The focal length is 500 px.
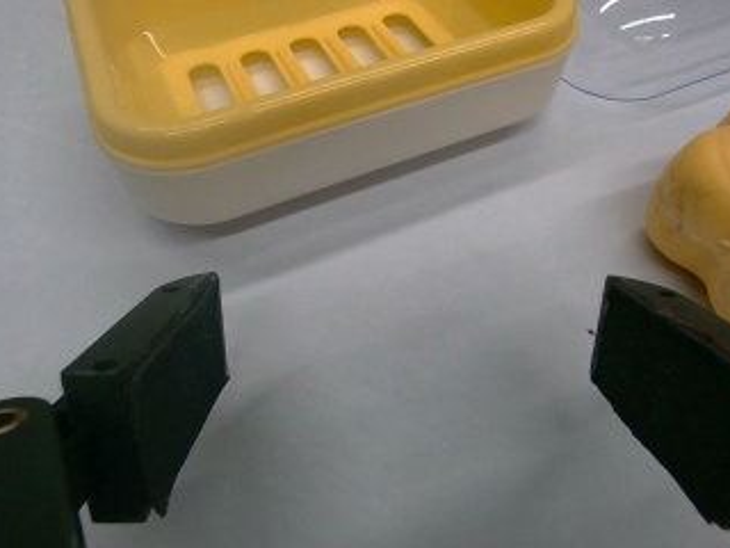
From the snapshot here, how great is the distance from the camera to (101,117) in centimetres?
10.7

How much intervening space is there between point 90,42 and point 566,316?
0.136 m

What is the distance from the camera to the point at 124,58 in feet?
0.482

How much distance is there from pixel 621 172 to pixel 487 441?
0.092 meters

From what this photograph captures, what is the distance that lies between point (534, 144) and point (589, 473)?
0.096 meters

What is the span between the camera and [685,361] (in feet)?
0.235

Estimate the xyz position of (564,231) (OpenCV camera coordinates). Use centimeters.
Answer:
(5.4, -1.1, 13.4)

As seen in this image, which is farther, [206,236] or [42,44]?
[42,44]

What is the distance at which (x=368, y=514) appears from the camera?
3.80 inches

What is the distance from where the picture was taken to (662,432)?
0.251ft

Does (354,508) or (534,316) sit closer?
(354,508)

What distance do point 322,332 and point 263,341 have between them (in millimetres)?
14

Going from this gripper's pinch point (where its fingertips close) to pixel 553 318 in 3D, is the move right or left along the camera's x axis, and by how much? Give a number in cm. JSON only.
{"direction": "right", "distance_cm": 3.7}

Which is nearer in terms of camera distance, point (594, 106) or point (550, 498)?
point (550, 498)

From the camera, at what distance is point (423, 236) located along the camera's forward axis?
0.133 metres

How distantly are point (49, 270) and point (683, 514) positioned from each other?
0.512 feet

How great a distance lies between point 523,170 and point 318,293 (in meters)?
0.072

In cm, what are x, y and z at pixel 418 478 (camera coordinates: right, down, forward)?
(1.1, 4.1, 10.0)

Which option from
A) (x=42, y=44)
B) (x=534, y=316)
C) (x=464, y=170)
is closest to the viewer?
(x=534, y=316)

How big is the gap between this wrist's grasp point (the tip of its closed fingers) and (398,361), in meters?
0.013

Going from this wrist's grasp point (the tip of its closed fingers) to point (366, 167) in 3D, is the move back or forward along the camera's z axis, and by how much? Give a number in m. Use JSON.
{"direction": "forward", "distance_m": 0.019}

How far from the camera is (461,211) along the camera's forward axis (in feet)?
0.453

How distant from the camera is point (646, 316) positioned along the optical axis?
7.9 cm

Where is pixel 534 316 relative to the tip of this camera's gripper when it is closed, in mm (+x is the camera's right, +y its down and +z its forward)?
(32, 3, 6)

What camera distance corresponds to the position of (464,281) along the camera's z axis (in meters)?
0.125

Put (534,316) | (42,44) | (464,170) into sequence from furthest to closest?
(42,44) > (464,170) > (534,316)

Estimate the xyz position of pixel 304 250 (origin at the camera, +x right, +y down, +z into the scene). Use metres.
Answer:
(-0.016, -0.006, 0.131)
